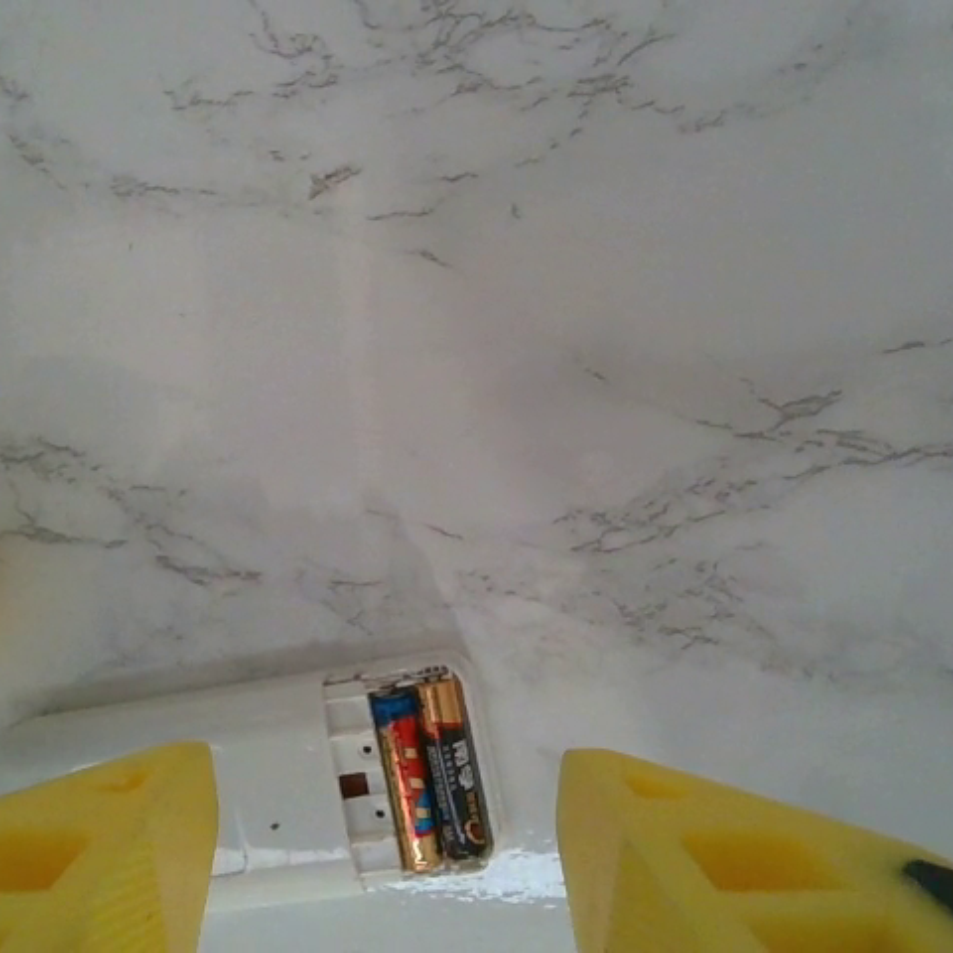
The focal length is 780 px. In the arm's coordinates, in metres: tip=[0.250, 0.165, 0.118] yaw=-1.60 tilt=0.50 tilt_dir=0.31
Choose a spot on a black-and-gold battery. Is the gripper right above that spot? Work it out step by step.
Black-and-gold battery: at (447, 735)
Where the gripper would land: (464, 643)
Gap right in the image ≈ -0.002 m
Gap up in the image ≈ -0.020 m
Image right, in the arm's axes = (cos(yaw), sin(yaw)) = (cos(-1.60), sin(-1.60)) = (-0.029, -1.000)
Image up, in the arm's axes = (-sin(yaw), cos(yaw)) = (1.000, -0.029)
Move = gap right × image right + gap up × image up = -0.002 × (-0.029, -1.000) + (-0.020) × (1.000, -0.029) = (-0.020, 0.003) m
New position = tip + move = (0.250, 0.165) + (-0.020, 0.003) = (0.230, 0.168) m
Distance to move = √((-0.020)² + 0.003²) = 0.02022 m
Lined up (within 0.02 m)? 0.02022 ≥ 0.02, so no
